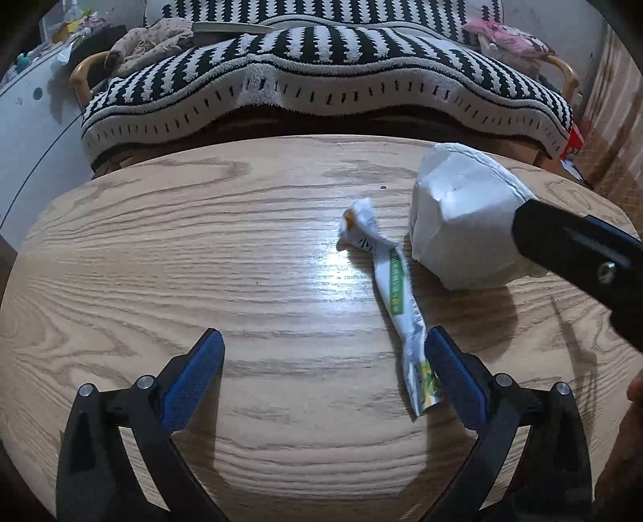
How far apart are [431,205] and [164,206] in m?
0.183

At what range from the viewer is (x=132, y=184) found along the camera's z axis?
0.593 feet

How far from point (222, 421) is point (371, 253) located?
0.393ft

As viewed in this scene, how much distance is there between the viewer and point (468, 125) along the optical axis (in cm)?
48.8

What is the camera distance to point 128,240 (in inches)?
5.78

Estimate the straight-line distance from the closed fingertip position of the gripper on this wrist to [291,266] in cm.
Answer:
3.6

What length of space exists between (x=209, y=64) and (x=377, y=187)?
0.519 m

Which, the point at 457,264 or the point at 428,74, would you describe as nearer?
the point at 457,264

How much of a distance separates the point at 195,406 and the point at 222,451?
39 millimetres

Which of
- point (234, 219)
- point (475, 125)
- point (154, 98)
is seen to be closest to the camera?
point (234, 219)

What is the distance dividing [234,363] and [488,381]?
110mm

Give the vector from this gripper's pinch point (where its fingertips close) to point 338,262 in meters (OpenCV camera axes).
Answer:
(0.009, -0.034, 0.006)

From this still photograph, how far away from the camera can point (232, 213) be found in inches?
6.11

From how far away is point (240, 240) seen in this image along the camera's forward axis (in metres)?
0.144

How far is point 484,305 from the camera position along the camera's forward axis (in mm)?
121

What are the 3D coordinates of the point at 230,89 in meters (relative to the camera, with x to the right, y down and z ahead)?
(-0.198, -0.371, 0.415)

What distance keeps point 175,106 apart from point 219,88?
118 mm

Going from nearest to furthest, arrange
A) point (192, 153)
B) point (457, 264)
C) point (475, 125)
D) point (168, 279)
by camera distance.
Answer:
point (457, 264) < point (168, 279) < point (192, 153) < point (475, 125)

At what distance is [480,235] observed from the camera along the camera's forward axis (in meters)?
0.081

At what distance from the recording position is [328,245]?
0.142 m

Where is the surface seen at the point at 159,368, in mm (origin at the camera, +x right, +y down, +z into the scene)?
(-88, 59, 104)

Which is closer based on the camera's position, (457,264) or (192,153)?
(457,264)

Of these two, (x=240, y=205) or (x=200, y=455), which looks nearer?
(x=200, y=455)

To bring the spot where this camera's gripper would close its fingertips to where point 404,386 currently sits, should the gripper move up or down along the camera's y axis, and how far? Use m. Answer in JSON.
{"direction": "down", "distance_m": 0.025}

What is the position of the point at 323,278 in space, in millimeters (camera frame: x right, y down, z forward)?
(1, 10, 131)

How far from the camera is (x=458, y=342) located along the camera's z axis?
0.111 m

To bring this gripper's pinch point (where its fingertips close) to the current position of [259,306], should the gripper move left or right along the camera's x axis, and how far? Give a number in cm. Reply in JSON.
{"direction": "left", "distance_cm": 3.2}
